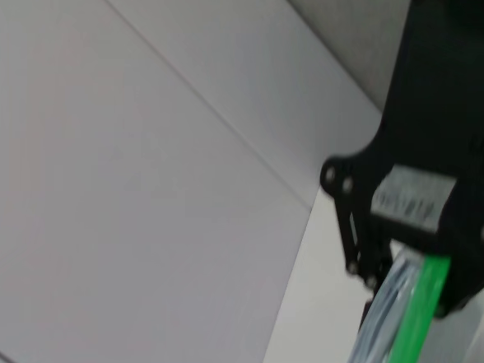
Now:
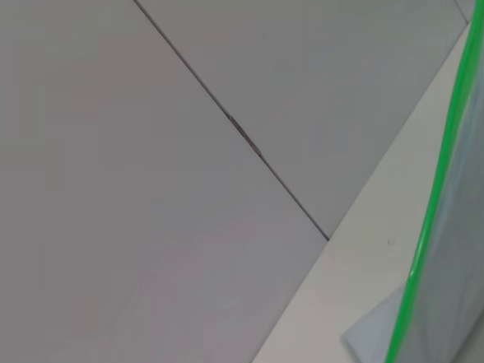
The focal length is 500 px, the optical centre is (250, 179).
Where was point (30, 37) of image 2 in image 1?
out of view
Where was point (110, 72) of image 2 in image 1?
out of view
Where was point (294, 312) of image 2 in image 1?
out of view
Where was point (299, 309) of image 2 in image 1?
out of view
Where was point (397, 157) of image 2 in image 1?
[261, 361]
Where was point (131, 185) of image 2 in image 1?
out of view
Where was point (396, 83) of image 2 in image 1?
[244, 283]
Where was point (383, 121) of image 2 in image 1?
[240, 326]
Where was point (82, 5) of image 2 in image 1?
out of view
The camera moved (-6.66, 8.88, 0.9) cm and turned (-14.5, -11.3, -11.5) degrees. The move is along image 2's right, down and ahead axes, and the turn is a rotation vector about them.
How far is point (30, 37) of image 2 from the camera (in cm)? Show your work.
Match in image 1: out of view, so can't triangulate
Depth ≈ 34.3 cm
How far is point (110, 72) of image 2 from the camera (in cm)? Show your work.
Match in image 1: out of view, so can't triangulate
Depth ≈ 37.5 cm
